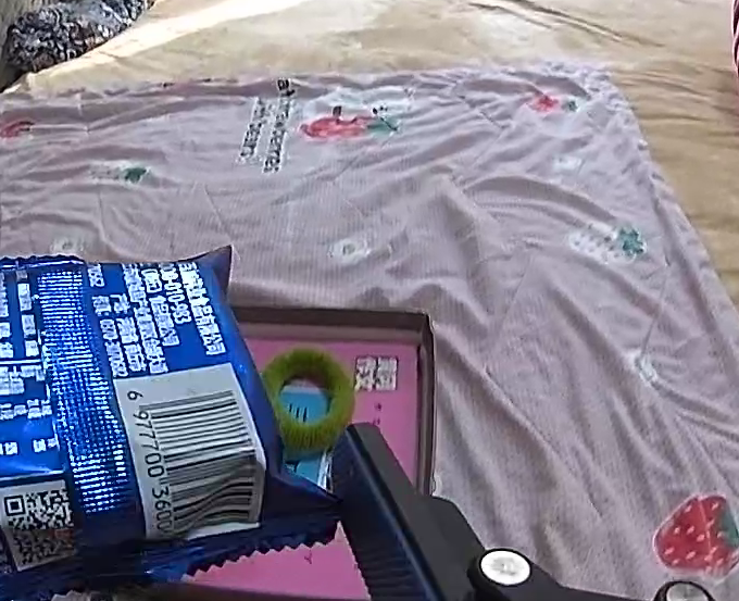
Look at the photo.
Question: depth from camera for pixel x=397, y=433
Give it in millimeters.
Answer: 440

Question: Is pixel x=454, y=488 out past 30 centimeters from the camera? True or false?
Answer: true

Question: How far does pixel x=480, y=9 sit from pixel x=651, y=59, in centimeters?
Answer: 38.1

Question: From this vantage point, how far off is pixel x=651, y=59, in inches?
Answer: 38.8

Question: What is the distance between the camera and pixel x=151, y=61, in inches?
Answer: 41.6

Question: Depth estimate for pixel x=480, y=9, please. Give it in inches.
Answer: 47.9

